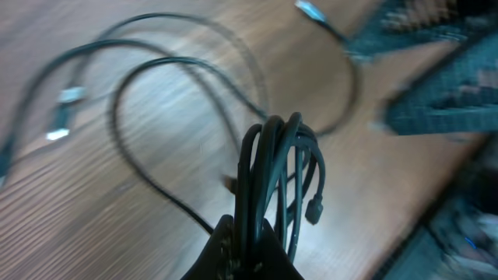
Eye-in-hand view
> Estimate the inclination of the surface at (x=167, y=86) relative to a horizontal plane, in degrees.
Around 0 degrees.
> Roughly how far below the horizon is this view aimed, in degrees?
Around 72 degrees.
